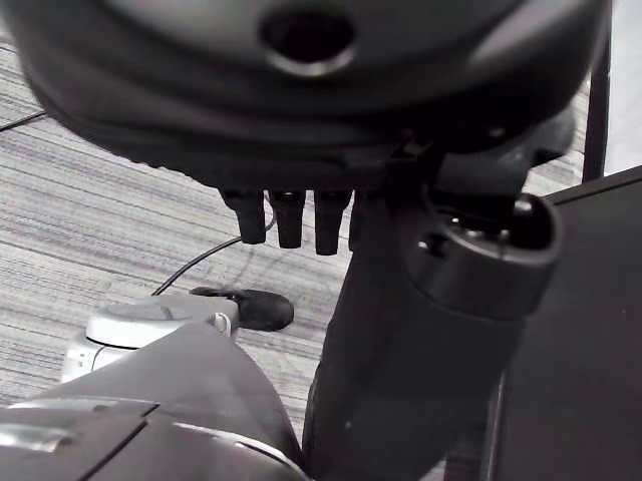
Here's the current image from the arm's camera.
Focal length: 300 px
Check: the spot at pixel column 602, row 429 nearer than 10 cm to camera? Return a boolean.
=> False
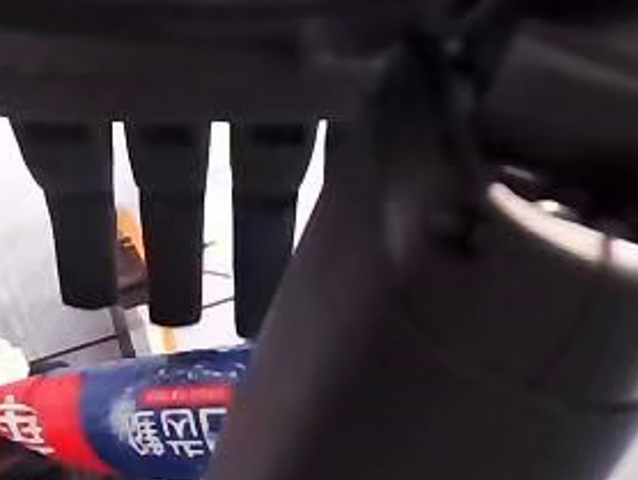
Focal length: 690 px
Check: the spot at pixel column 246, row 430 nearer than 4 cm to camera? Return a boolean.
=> False
